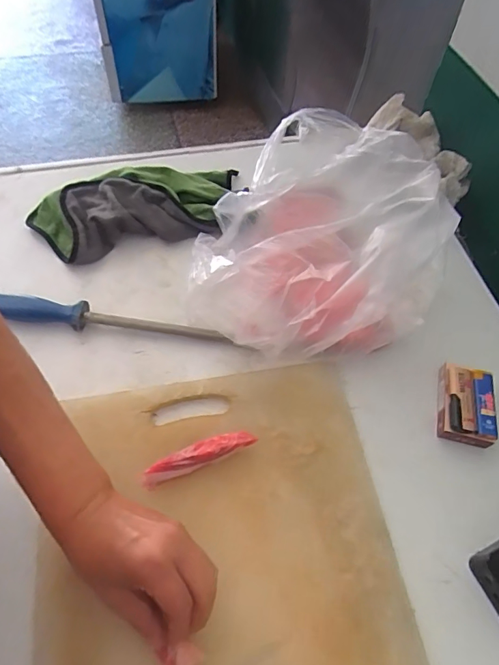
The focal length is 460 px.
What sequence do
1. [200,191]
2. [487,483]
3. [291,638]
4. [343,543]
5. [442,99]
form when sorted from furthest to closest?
1. [442,99]
2. [200,191]
3. [487,483]
4. [343,543]
5. [291,638]

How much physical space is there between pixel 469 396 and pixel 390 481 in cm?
12.9

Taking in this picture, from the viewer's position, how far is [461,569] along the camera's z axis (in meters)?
0.44

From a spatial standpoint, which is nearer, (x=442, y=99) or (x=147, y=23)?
(x=442, y=99)

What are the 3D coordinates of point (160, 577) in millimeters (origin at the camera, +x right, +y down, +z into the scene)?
(-66, 184, 347)

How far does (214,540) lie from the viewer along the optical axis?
442mm

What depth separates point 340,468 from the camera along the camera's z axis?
477 mm

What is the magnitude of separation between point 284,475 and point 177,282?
278 millimetres

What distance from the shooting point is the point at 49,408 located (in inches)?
15.10

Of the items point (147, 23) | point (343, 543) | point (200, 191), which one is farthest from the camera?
point (147, 23)

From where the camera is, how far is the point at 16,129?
2.09 metres

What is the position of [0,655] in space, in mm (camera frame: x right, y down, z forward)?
(-214, 278, 403)

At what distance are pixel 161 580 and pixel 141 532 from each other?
0.127 ft

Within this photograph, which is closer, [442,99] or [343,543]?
[343,543]

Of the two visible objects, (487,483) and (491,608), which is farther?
(487,483)

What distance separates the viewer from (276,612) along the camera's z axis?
41.3cm

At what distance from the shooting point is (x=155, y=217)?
2.091 feet

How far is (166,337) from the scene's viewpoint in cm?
56.0

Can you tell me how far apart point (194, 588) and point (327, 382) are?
25.2 cm

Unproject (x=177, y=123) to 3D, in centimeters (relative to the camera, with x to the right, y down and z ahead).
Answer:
(-33.6, -98.7, 217.3)

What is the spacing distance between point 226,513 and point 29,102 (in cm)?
233.5

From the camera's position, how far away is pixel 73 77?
2.28 meters

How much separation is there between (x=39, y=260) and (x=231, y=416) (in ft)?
1.09
